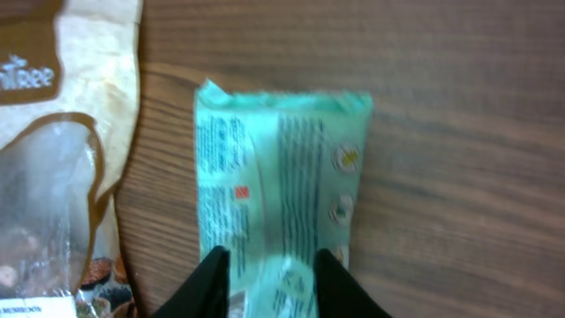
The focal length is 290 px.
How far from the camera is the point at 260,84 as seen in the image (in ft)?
0.489

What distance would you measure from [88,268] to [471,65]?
0.206 m

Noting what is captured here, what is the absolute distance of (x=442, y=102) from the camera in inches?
5.20

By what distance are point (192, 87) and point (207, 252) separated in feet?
0.284

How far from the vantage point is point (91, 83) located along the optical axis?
0.503ft

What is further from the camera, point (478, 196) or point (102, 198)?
point (102, 198)

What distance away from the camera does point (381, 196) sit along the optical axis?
0.447 ft

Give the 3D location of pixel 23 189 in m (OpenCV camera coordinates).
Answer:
(-0.137, 0.017, 0.151)

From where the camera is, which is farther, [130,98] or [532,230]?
[130,98]

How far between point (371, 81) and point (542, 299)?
120 millimetres

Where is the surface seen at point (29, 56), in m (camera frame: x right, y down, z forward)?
(-0.139, -0.056, 0.158)

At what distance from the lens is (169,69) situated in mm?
159

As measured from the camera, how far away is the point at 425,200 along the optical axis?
13.2 centimetres

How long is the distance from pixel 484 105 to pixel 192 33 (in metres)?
0.151

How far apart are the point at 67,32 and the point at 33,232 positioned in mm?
107

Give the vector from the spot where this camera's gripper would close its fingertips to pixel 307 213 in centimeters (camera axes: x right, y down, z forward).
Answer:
(1.1, -1.3, 1.9)

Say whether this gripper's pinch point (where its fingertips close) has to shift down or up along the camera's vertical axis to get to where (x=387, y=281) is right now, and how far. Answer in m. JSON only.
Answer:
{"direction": "down", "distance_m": 0.024}

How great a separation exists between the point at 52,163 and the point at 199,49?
0.099 m

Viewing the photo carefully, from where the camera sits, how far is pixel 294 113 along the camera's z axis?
0.113 m

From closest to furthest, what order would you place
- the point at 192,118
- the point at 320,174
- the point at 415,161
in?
the point at 320,174, the point at 415,161, the point at 192,118

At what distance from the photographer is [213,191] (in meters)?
0.123

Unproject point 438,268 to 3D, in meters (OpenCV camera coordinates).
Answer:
(0.073, 0.051, 0.131)

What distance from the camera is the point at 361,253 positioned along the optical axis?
0.137 metres

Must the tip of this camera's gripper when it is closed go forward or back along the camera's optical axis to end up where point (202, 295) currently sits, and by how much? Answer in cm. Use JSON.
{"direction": "back", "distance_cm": 3.1}

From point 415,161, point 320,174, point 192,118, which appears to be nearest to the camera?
point 320,174

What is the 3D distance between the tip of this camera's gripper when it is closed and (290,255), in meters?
0.025

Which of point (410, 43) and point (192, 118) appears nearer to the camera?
point (410, 43)
